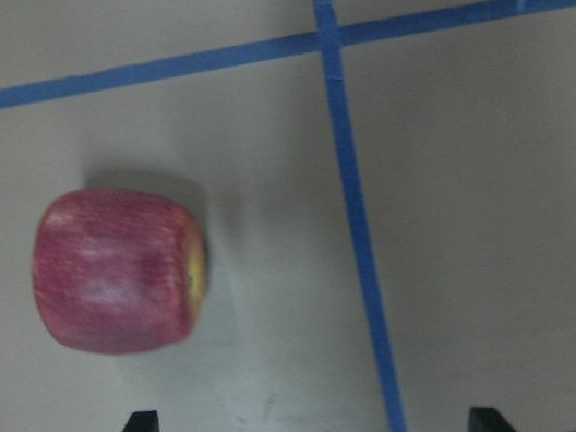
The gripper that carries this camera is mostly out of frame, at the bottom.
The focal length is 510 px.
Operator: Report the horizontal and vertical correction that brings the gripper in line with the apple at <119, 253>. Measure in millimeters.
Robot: Left: 81 mm / up: 43 mm.
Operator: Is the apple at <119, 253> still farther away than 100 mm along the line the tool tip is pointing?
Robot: No.
